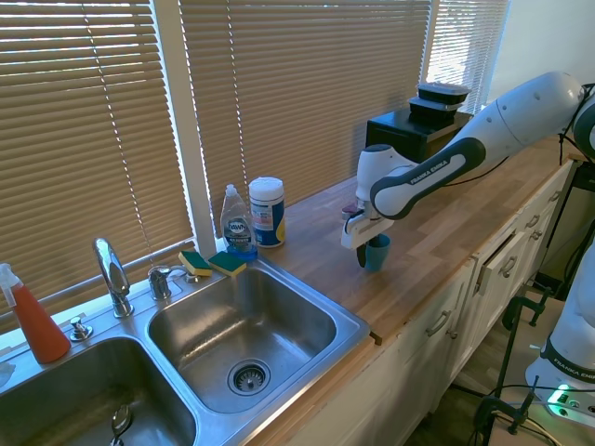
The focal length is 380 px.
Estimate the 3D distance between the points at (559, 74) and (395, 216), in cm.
38.0
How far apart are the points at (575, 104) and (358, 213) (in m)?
0.483
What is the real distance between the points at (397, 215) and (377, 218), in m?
0.162
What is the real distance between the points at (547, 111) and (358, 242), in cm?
49.3
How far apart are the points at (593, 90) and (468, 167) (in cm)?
22.7
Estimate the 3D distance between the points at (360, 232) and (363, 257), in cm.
10.4
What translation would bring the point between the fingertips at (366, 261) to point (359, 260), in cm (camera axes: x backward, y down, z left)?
2.2, -0.5, 2.5
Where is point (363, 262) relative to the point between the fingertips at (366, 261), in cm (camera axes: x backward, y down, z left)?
3.4, -0.1, 1.4
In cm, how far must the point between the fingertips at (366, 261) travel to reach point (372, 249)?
3.9
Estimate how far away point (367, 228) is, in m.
0.990
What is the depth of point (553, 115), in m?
0.644
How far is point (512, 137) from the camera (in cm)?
68.9
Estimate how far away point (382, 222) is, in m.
1.028
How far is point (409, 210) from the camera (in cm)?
81.1
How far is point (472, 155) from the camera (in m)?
0.708
